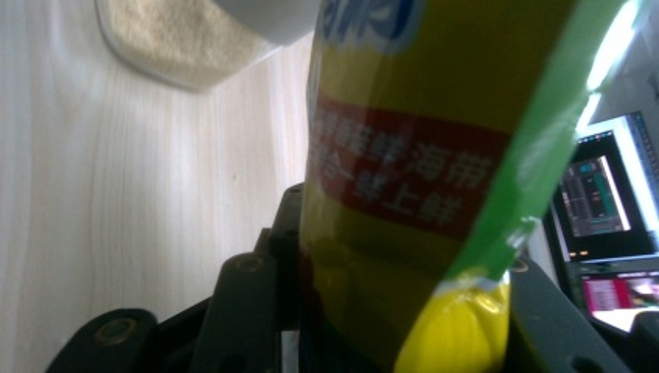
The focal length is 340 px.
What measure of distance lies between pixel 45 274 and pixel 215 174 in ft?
0.324

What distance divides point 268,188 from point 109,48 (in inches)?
4.99

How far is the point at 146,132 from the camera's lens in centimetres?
17.8

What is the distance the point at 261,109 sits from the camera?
263 mm

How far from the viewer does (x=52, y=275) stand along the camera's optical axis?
133 mm

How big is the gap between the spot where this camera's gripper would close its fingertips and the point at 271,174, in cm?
15.5

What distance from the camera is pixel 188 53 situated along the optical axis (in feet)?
0.618

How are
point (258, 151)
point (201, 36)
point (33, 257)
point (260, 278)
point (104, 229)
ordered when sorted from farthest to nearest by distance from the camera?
point (258, 151)
point (201, 36)
point (104, 229)
point (33, 257)
point (260, 278)

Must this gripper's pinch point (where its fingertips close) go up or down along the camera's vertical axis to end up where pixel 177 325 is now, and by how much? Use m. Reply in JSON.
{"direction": "down", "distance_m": 0.022}

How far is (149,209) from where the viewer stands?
172 millimetres

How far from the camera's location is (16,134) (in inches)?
5.21

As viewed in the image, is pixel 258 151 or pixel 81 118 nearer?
pixel 81 118

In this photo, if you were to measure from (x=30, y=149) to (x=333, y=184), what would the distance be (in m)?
0.143

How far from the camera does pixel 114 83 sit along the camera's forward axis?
0.169m

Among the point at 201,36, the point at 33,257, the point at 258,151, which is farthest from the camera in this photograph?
the point at 258,151

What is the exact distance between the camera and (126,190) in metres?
0.164

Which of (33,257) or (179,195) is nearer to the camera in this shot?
(33,257)

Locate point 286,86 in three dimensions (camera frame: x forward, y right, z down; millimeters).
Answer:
(298, -37, -88)

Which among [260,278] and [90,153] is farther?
[90,153]

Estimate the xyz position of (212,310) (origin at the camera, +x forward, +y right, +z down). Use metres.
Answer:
(0.063, -0.022, 0.023)

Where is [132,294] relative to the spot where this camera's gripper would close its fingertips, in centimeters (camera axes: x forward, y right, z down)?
(4.5, -10.0, 4.4)

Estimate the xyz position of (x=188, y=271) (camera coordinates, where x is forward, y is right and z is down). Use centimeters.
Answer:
(18.4, -7.6, 4.6)

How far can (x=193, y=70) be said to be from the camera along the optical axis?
0.201 metres

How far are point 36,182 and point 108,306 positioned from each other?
6.0 cm

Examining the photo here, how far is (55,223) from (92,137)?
4.2 cm

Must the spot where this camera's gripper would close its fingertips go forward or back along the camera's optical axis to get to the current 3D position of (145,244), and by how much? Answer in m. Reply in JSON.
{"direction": "forward", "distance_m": 0.054}

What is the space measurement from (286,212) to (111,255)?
4.17 inches
